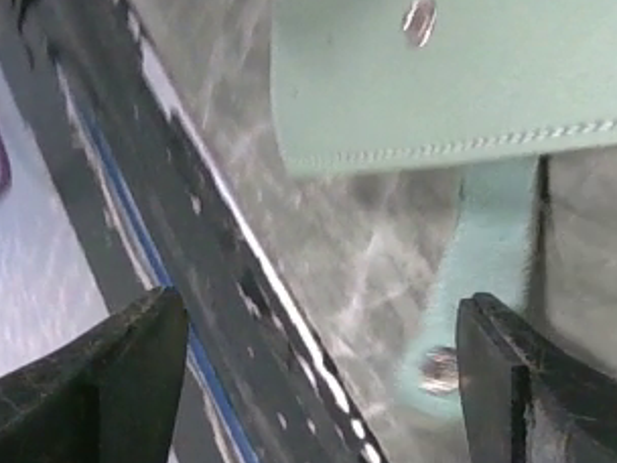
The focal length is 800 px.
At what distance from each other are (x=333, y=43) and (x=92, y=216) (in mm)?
213

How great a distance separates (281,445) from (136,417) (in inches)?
5.33

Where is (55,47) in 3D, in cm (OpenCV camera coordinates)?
(-11.2, -8.2, 35.9)

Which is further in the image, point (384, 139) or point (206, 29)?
point (206, 29)

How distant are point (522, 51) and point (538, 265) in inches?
2.03

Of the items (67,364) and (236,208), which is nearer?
(67,364)

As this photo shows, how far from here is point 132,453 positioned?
0.117 meters

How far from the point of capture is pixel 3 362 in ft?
1.766

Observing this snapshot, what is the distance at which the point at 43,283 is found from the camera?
429mm

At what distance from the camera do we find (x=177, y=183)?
28.2cm

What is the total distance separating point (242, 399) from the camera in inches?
10.33

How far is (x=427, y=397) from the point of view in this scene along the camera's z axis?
18.5 cm

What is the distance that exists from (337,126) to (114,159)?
178 millimetres

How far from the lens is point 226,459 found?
0.888ft

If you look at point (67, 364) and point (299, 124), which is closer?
point (67, 364)

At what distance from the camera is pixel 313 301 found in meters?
0.225

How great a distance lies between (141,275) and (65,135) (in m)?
0.092

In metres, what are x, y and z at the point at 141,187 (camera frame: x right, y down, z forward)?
(-0.063, -0.017, 0.305)

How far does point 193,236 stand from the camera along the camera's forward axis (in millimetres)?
276

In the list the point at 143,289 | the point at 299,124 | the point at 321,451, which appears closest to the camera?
the point at 299,124

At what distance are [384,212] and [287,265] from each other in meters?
0.049

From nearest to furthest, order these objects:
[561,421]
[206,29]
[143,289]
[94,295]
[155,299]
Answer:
[561,421], [155,299], [206,29], [143,289], [94,295]

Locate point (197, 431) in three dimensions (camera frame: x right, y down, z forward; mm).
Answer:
(-39, 71, 289)
